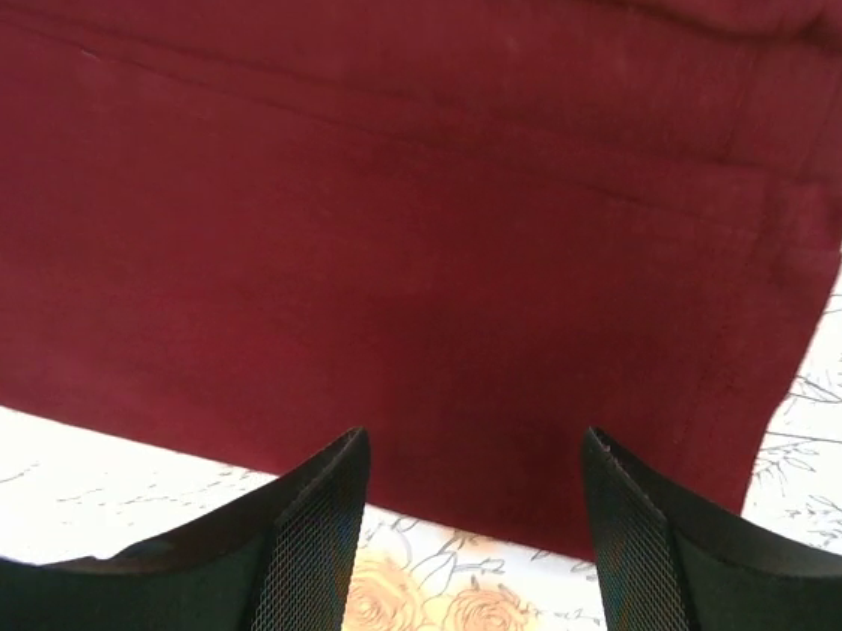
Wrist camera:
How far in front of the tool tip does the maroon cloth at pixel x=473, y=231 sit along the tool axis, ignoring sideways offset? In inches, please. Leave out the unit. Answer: 1.8
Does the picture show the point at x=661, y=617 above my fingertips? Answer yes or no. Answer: No
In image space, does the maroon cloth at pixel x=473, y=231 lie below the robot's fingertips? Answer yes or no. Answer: No
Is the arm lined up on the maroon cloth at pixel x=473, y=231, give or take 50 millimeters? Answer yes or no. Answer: Yes
